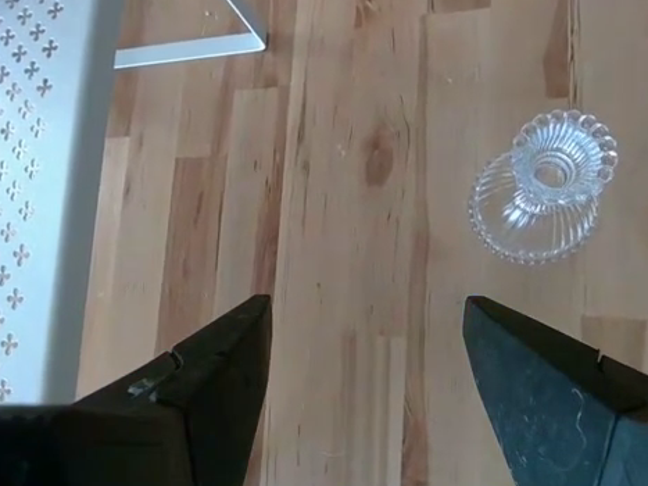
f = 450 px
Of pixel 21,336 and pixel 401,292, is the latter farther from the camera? yes
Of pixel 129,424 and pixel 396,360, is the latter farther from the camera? yes
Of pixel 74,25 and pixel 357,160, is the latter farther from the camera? yes
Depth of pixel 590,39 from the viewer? It's roughly 26.3 cm from the lens.
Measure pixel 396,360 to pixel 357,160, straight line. Just about 12.9 cm.
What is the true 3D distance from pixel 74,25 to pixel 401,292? Around 20.9 cm, point to point.
